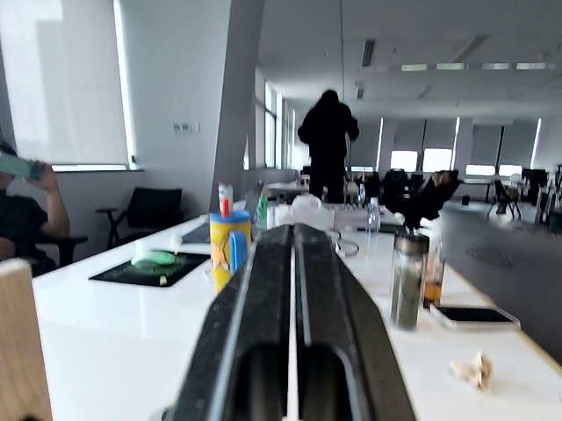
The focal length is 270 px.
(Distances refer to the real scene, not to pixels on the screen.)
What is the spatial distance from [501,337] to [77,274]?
3.259 ft

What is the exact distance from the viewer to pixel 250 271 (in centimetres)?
6.6

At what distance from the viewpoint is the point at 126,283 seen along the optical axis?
0.676 metres

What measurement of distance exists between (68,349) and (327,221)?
1048 mm

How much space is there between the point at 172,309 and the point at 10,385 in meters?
0.413

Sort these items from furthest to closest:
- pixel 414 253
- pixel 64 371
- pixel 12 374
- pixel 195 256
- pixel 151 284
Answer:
1. pixel 195 256
2. pixel 151 284
3. pixel 414 253
4. pixel 64 371
5. pixel 12 374

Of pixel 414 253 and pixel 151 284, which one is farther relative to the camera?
pixel 151 284

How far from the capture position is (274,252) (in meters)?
0.072

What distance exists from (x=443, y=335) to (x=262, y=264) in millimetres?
568

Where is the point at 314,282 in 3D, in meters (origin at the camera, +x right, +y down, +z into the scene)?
(0.007, 0.014, 0.064)

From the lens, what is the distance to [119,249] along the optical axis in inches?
37.18

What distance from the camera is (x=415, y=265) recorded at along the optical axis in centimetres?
49.3

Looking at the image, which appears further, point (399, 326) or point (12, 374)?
point (399, 326)

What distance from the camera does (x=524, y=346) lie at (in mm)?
470

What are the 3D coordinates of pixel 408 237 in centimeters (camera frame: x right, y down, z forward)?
(22.9, 2.4, 49.2)

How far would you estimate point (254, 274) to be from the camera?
0.065 m

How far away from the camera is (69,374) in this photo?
376 millimetres

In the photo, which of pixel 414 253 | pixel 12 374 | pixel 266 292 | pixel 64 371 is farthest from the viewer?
pixel 414 253

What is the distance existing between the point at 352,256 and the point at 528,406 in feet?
2.006

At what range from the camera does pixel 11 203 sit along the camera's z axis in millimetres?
1191

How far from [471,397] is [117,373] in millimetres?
497

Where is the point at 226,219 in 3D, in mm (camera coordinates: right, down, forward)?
(-114, -9, 525)

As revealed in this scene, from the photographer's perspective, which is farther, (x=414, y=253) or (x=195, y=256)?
(x=195, y=256)
